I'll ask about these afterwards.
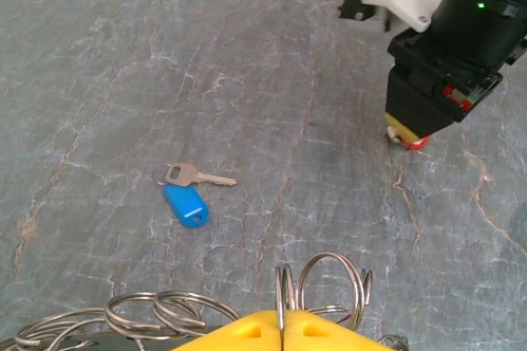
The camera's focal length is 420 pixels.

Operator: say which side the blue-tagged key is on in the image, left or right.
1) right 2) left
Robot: 2) left
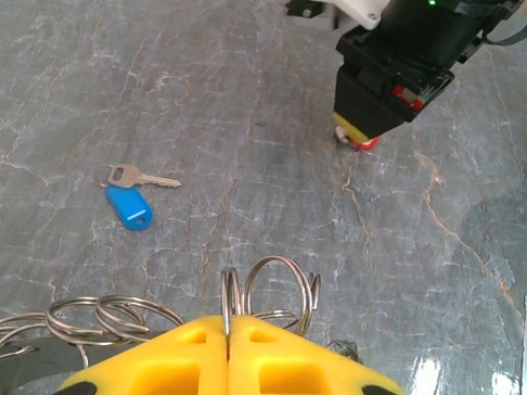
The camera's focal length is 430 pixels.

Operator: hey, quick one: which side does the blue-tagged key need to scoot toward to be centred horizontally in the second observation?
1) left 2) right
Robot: 2) right
